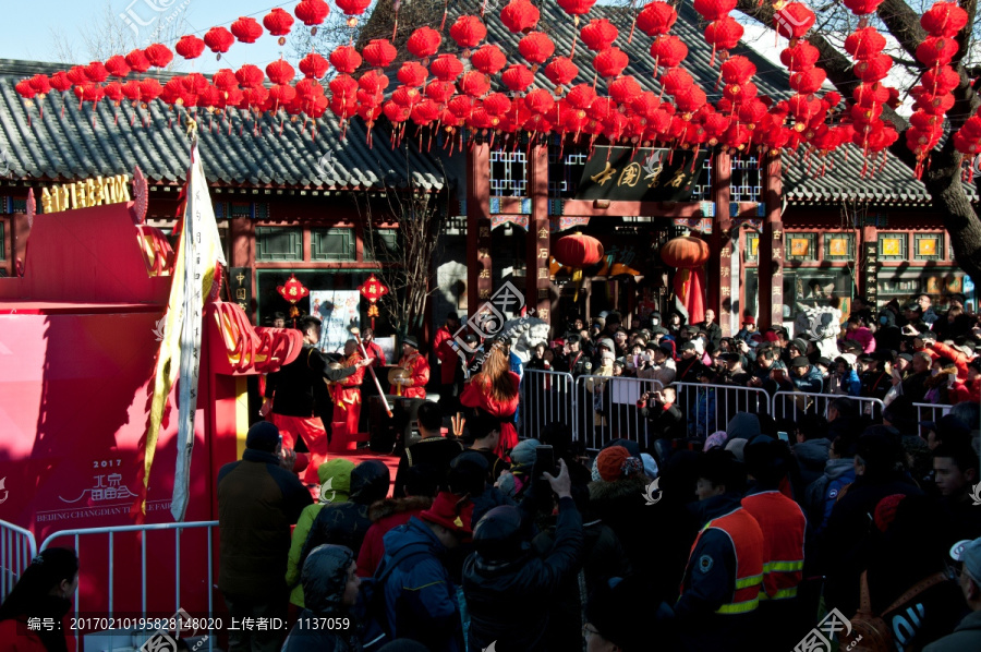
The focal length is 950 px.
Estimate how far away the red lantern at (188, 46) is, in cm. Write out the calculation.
Edges: (175, 46), (205, 46)
Real size ≈ 33.6 cm
Size in the image = 205 - 175 = 30 px
Depth = focal length * real size / size in the image = 950 * 33.6 / 30 = 1064.0 cm
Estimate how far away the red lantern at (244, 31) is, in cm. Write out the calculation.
Edges: (230, 29), (263, 29)
Real size ≈ 35.7 cm
Size in the image = 263 - 230 = 33 px
Depth = focal length * real size / size in the image = 950 * 35.7 / 33 = 1027.7 cm
